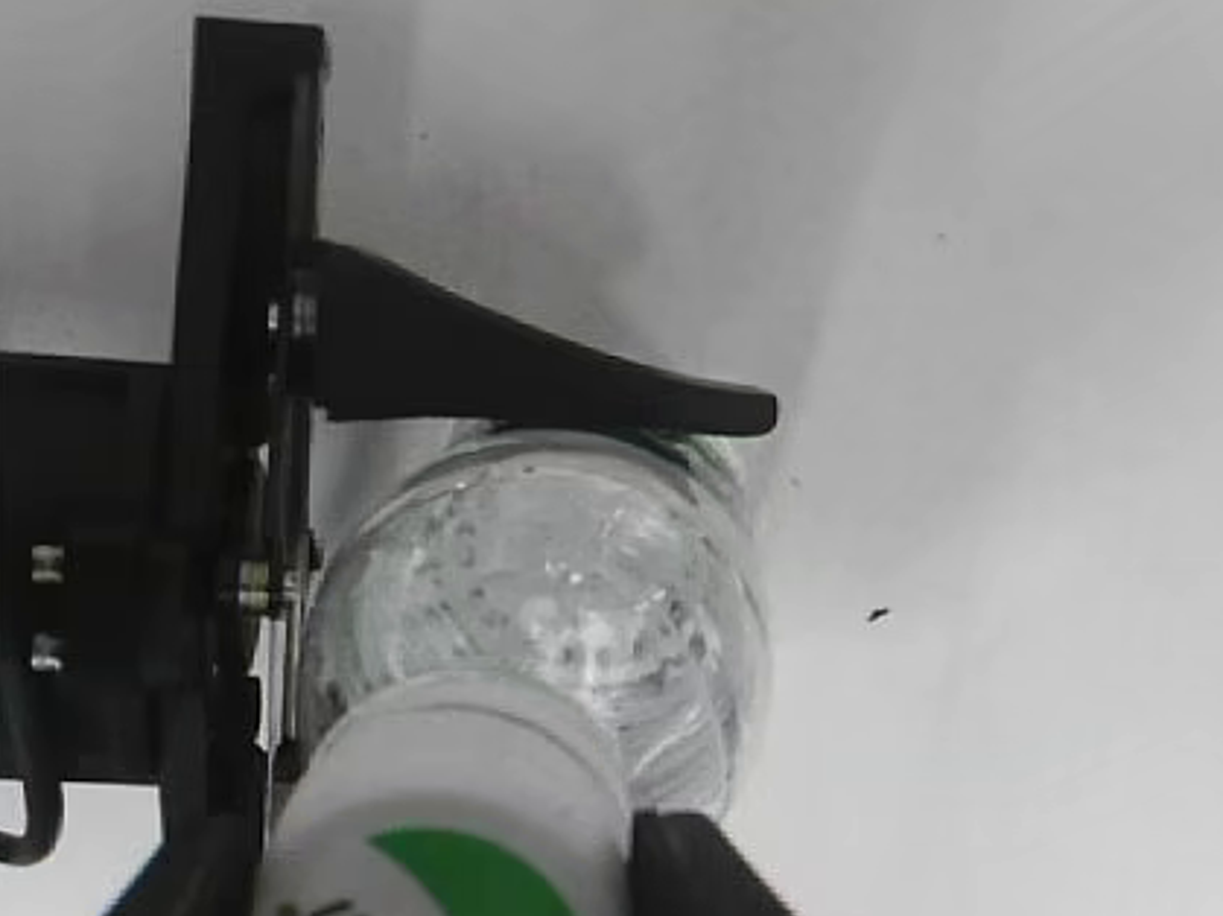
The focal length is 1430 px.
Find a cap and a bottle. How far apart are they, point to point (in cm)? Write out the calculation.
Cap: pixel (442, 882), depth: about 10.9 cm
Bottle: pixel (532, 646), depth: about 16.6 cm
Difference in the image plane: about 2.0 cm
Depth difference = 16.6 - 10.9 = 5.7 cm
Straight-line distance = sqrt(difference in the image plane^2 + depth difference^2) = sqrt(2.0^2 + 5.7^2) = 6.0 cm
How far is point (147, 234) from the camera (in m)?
0.28
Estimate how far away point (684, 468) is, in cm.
20.9
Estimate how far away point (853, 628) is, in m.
0.28
